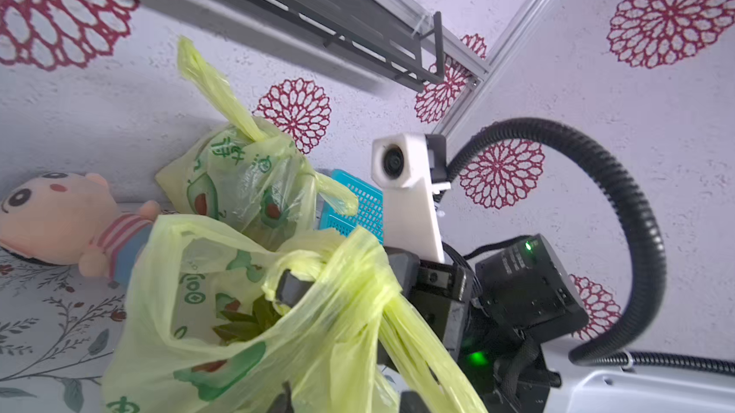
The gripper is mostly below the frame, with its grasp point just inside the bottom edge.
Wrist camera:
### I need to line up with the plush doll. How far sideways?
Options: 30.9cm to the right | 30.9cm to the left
30.9cm to the left

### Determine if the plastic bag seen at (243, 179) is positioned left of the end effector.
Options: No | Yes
Yes

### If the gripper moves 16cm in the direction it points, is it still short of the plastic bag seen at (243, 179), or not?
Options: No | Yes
Yes

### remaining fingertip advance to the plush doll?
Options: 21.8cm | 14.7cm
21.8cm

